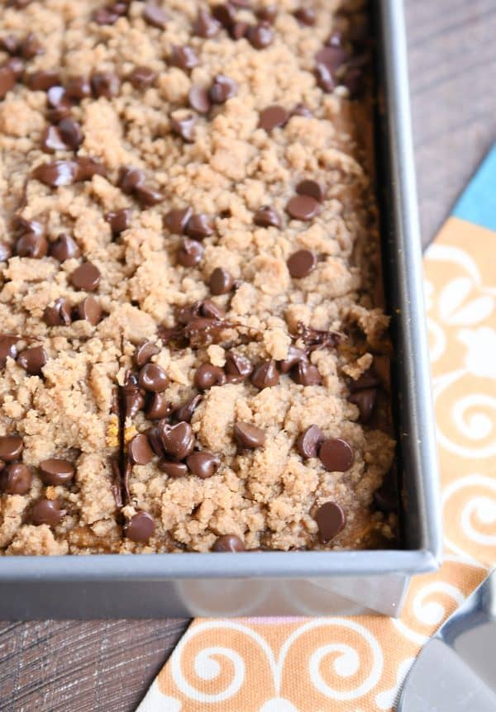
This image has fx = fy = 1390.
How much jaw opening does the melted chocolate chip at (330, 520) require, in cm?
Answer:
1.1 cm.
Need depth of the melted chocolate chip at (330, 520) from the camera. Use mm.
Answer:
370 mm.
